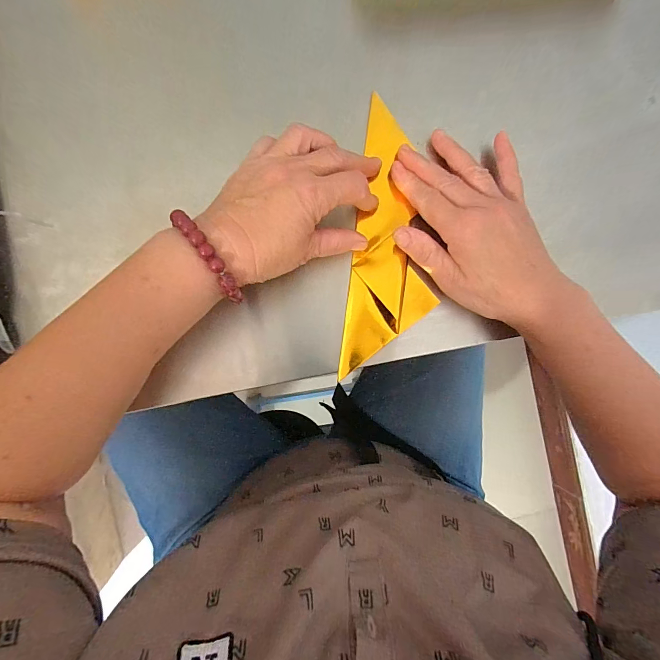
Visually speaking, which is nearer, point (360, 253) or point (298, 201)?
point (298, 201)

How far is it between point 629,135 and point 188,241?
15.53 inches

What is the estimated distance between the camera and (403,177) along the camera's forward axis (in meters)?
0.295

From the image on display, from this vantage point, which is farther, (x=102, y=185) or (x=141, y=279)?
(x=102, y=185)

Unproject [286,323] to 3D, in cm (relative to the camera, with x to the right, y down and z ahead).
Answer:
(-5.4, -0.8, 45.2)

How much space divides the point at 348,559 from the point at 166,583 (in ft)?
0.372

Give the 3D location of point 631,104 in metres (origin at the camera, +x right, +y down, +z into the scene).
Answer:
(0.273, -0.204, 0.318)

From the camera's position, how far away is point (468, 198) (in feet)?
0.899

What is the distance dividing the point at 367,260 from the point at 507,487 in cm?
104.6

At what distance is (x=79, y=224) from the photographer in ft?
0.946

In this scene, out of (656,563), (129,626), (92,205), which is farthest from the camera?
(92,205)

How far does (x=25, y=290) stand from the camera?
292mm

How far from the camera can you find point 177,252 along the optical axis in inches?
8.77

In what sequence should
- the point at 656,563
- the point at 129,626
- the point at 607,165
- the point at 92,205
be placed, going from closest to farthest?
the point at 129,626 → the point at 656,563 → the point at 92,205 → the point at 607,165

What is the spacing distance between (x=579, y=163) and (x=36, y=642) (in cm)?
49.8

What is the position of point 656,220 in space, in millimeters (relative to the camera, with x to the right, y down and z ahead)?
(298, -100, 318)

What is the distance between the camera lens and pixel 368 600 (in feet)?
0.686

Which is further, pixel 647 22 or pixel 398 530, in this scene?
pixel 647 22

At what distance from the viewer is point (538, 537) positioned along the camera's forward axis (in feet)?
3.300

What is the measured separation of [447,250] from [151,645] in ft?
1.016

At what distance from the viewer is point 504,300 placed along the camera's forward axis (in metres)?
0.260

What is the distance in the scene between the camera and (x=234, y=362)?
1.396ft

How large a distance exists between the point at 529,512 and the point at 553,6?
1.160 metres
